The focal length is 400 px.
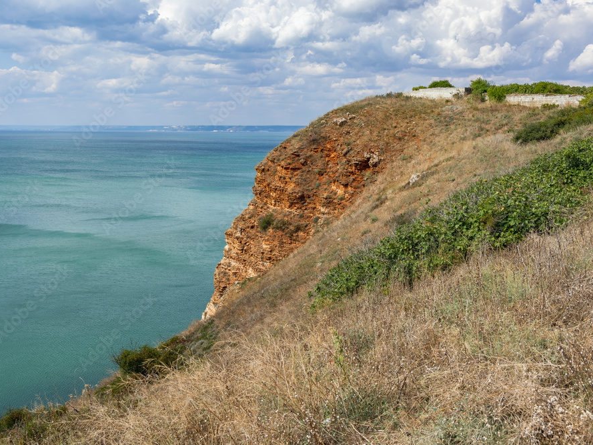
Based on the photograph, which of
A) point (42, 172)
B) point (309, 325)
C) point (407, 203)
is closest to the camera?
point (309, 325)

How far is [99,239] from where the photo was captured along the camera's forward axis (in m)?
36.0

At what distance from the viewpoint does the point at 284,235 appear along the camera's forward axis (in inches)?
865

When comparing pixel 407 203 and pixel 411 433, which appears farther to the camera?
pixel 407 203

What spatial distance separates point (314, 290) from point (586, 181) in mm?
5847

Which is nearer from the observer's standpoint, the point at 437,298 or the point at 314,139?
the point at 437,298

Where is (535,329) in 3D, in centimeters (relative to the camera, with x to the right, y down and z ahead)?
(186, 84, 319)

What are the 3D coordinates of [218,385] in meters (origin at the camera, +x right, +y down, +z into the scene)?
(-0.72, 1.50, 3.69)

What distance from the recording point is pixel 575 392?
96.3 inches

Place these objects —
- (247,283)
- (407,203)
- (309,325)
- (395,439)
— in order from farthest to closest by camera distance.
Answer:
(247,283)
(407,203)
(309,325)
(395,439)

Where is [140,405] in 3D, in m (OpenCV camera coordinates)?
(-1.65, 1.94, 4.21)

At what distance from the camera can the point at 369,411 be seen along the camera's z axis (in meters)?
3.00

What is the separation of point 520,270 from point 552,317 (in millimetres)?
1105

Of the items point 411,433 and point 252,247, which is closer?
point 411,433

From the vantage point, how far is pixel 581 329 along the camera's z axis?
3.05 meters

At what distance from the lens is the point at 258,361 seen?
3.73 metres

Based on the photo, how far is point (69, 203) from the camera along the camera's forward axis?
48.9 m

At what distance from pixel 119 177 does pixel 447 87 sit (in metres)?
61.9

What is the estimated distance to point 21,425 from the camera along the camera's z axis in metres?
7.98

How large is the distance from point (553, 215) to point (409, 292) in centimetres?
266

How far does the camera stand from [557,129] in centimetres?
1596

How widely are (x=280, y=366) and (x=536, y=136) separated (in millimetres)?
16365

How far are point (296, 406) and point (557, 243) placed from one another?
3.82m
